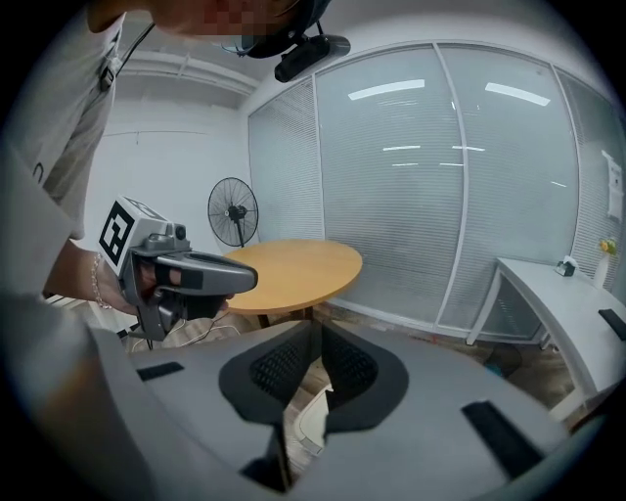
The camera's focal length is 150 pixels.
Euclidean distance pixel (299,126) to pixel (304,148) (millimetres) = 230
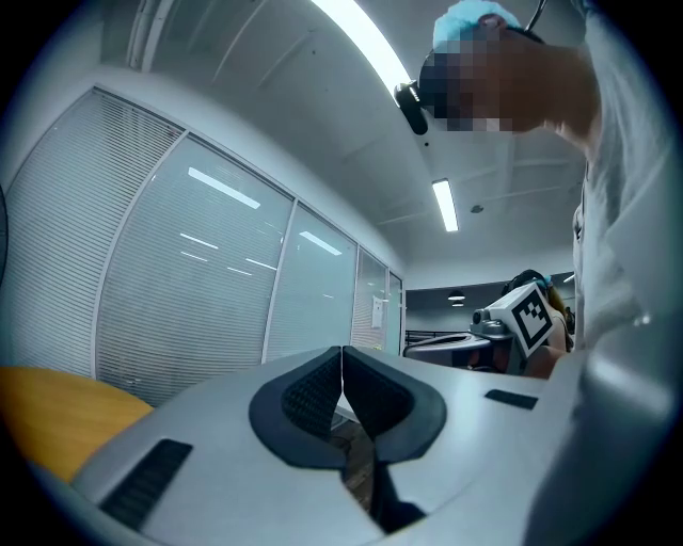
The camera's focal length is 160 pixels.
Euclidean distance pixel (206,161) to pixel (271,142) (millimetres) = 706
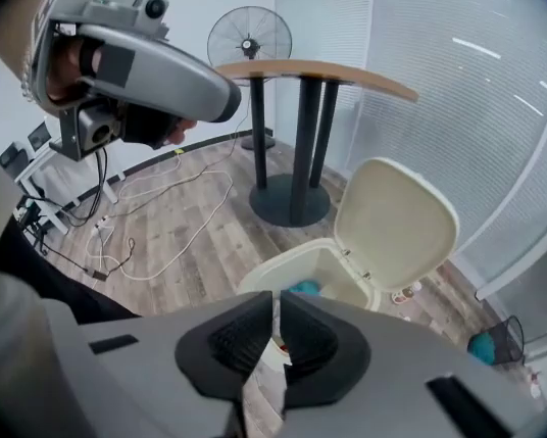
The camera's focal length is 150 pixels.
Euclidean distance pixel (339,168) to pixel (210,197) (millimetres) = 1081
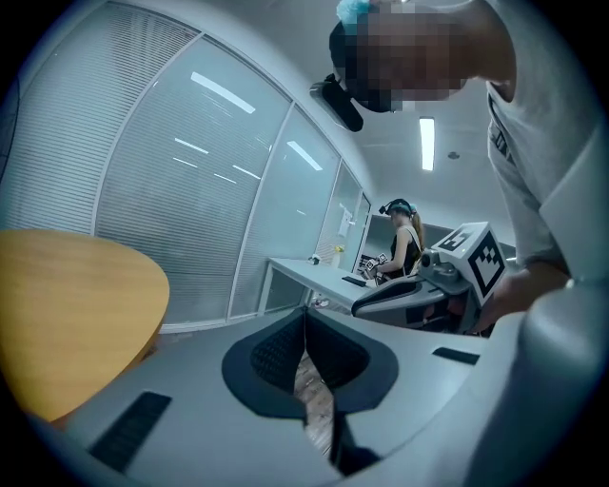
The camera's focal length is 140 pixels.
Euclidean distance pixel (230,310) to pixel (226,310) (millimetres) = 36
